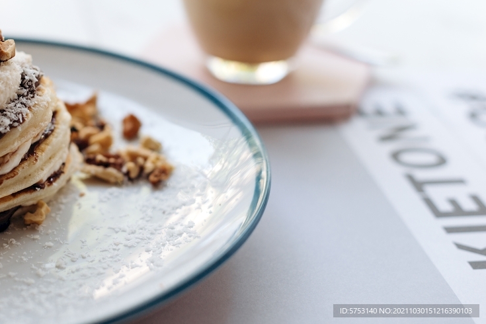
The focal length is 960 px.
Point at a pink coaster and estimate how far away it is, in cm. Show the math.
Location: (281, 99)
Edge pixels: (143, 54), (358, 99)
Span in the image = sqrt((358 - 143)^2 + (99 - 54)^2) = 220 px
Physical span: about 11.6 cm
Depth = focal length * physical span / span in the image = 960 * 11.6 / 220 = 50.6 cm
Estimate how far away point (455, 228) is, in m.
0.40
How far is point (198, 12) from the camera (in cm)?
50.7
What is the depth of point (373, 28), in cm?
62.9
